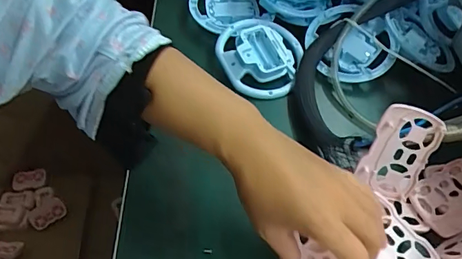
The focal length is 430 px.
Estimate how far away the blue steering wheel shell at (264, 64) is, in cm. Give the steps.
Opposite edges: (215, 54), (303, 54)
Actual size ≈ 10.1 cm
Apparent size = 303 - 215 = 88 px
Distance from the camera = focal length · actual size / apparent size = 430 · 10.1 / 88 = 49.4 cm
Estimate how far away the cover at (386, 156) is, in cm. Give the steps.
Opposite edges: (421, 109), (379, 194)
Actual size ≈ 8.5 cm
Apparent size = √((421 - 379)² + (194 - 109)²) = 95 px
Distance from the camera = focal length · actual size / apparent size = 430 · 8.5 / 95 = 38.5 cm
